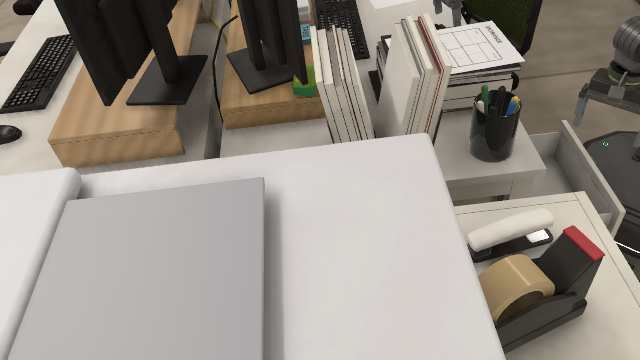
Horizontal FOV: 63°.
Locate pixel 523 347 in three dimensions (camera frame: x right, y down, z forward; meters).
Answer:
(0.290, 0.239, 0.751)

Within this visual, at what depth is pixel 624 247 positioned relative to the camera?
5.472ft

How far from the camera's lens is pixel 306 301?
44.1cm

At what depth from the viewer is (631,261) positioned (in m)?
1.68

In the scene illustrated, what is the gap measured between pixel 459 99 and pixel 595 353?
0.73 m

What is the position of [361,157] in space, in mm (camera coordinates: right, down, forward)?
(44, -24, 560)

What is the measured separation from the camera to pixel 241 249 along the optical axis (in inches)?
18.13

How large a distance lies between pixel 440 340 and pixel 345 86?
658 mm

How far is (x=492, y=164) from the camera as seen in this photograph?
120.0cm

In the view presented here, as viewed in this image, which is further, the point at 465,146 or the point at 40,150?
the point at 40,150

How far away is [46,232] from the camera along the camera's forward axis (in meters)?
0.49

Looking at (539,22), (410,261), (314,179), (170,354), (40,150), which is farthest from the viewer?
(539,22)

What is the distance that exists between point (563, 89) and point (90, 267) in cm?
253.9

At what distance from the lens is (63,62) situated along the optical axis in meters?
1.69

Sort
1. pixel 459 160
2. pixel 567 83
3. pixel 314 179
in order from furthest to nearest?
pixel 567 83 → pixel 459 160 → pixel 314 179

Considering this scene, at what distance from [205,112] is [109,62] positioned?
339mm

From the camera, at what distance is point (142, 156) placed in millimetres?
1328

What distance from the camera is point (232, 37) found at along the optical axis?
159.7cm

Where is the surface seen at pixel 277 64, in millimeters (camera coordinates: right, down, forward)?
(-116, -316, 1441)

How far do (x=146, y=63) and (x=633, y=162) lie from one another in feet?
5.28

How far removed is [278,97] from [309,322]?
0.99 m

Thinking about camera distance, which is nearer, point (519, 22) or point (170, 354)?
point (170, 354)
